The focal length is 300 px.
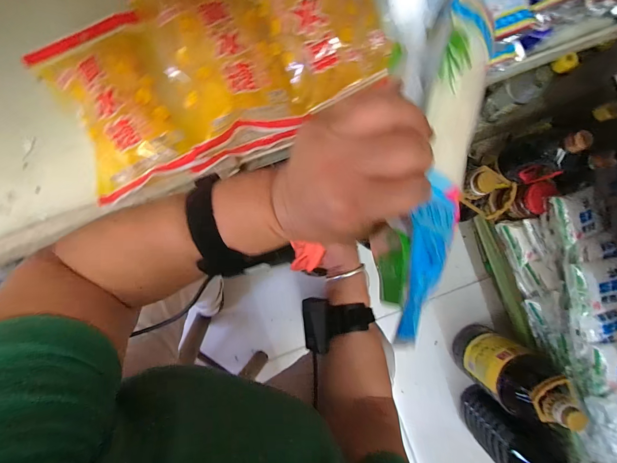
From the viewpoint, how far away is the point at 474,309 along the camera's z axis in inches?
38.45

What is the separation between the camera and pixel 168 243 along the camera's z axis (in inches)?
8.40

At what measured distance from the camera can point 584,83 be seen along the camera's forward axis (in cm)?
62.4

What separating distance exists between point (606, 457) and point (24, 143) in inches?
49.23

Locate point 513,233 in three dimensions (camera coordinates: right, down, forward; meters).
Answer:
(0.499, 0.004, 0.734)

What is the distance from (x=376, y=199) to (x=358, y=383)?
0.321 m

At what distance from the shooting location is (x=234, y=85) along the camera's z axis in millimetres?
330

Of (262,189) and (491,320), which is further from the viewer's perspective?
(491,320)

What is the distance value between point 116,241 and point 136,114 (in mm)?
227

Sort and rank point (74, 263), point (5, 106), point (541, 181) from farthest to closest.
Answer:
point (541, 181)
point (5, 106)
point (74, 263)

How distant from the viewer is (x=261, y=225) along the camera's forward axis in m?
0.208

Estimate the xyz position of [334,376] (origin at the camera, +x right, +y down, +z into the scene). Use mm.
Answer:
(34, 192, 401)

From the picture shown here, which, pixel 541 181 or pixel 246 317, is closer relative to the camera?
pixel 541 181

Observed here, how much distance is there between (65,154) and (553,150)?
2.713ft

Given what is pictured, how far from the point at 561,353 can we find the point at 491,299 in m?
0.216

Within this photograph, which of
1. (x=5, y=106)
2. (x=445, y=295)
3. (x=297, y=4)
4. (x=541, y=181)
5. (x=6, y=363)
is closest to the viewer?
(x=6, y=363)

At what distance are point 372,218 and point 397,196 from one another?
0.058 ft

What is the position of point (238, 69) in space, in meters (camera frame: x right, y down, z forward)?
(-0.077, -0.178, 0.333)

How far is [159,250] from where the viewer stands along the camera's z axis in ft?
0.700

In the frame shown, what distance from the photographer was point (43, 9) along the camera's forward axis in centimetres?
38.2

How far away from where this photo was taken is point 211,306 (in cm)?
79.9

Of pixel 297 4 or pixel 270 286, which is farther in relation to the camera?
pixel 270 286

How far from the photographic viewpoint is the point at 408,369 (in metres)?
0.949
